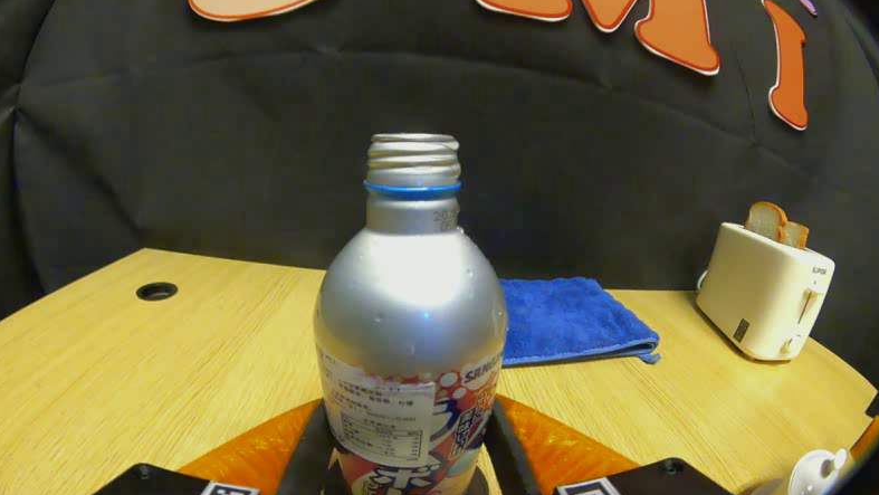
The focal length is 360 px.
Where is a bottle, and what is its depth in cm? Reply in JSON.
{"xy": [409, 320], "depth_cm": 8.5}
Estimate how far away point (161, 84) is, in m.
0.426
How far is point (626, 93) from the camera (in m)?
0.398
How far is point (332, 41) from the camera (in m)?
0.409
